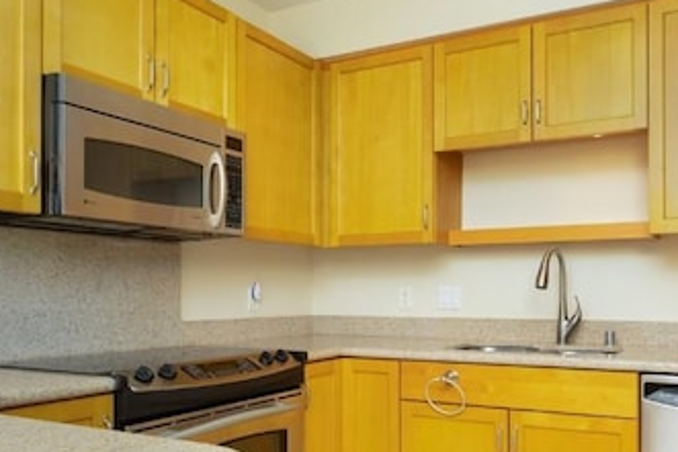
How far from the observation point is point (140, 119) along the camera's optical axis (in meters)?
2.18

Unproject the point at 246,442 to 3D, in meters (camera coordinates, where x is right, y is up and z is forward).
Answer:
(-0.30, -0.74, 2.11)

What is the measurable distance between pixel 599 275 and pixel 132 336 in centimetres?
192

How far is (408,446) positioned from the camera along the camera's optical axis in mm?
2399

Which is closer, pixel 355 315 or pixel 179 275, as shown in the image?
pixel 179 275

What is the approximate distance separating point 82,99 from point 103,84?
16 cm

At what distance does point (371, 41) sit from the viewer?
9.86 ft

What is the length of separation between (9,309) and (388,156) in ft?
5.16

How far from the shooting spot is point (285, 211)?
2844mm

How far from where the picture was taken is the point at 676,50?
2.22m

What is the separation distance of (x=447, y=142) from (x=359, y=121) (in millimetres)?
464

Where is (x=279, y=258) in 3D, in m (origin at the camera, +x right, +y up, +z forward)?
(-0.28, -0.18, 3.24)

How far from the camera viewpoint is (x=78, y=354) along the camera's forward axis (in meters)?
2.33

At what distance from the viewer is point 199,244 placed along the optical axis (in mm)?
2838

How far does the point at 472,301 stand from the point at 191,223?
4.34 feet

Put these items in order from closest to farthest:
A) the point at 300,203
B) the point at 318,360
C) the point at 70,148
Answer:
the point at 70,148 < the point at 318,360 < the point at 300,203

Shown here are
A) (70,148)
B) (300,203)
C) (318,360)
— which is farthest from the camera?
(300,203)

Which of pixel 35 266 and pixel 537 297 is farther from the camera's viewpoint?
pixel 537 297

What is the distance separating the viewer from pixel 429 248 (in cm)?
307

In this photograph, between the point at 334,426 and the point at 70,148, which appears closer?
the point at 70,148

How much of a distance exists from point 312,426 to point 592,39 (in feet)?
6.16

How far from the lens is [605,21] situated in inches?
93.8

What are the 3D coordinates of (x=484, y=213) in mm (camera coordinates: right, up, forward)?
(698, 56, 2912)
